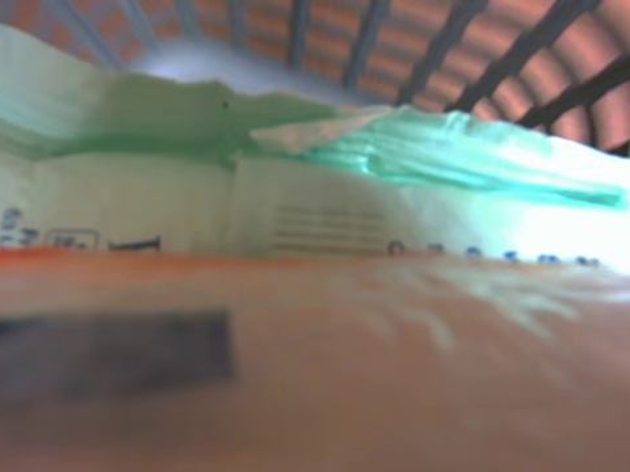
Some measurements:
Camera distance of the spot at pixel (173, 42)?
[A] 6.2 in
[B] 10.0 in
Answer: B
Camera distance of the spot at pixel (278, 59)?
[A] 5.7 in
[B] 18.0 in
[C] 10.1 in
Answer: C
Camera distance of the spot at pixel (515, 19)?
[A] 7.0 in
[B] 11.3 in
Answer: A
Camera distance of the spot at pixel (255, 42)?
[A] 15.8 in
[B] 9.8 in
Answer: B
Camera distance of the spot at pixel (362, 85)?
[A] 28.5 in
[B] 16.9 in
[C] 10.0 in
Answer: C
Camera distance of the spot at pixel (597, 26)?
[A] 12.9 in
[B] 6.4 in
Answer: B
